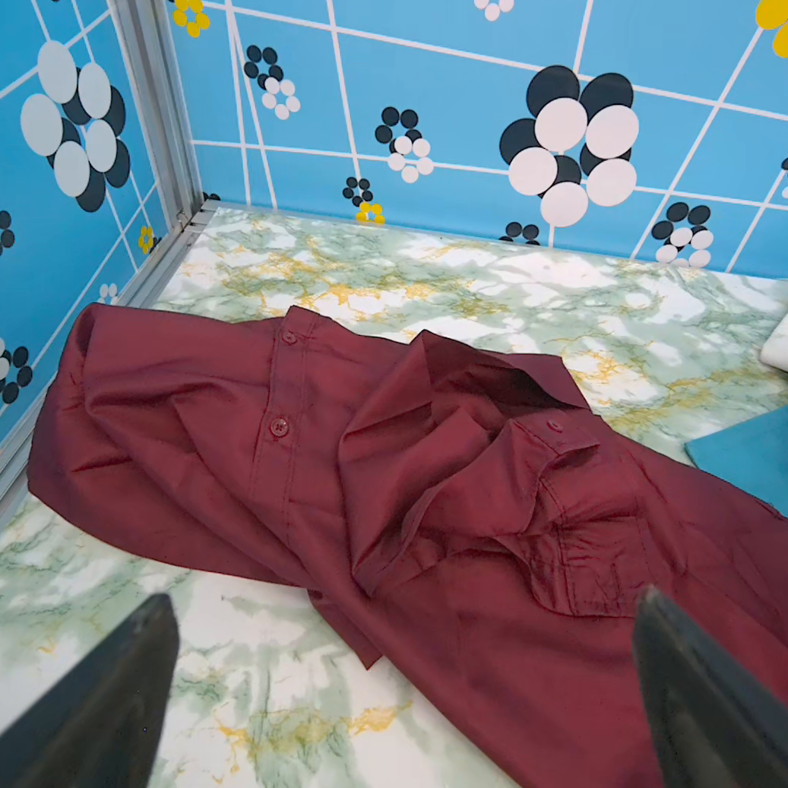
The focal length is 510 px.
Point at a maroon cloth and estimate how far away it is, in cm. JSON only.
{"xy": [419, 480], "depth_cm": 33.0}
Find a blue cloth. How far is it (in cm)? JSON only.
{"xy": [758, 455], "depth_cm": 42.6}
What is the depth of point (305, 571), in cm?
31.7
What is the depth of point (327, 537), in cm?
30.8
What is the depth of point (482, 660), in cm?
29.9
